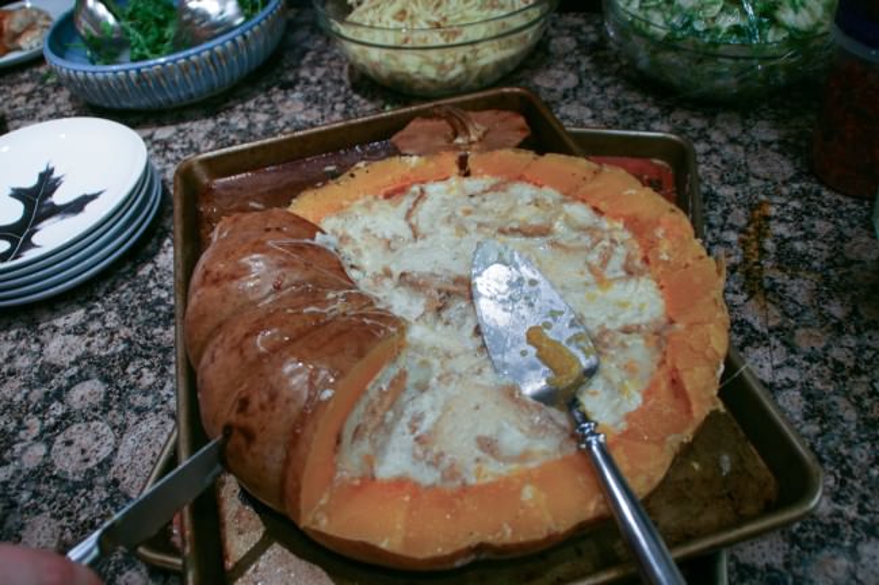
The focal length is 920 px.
The z-distance from the camera to the hollowed pumpkin at [413, 356] is 60.3 centimetres.
The width of the melted cheese filling at [444, 337] is 24.8 centimetres.
The breadth of the hollowed pumpkin at [413, 356] is about 33.9 centimetres.
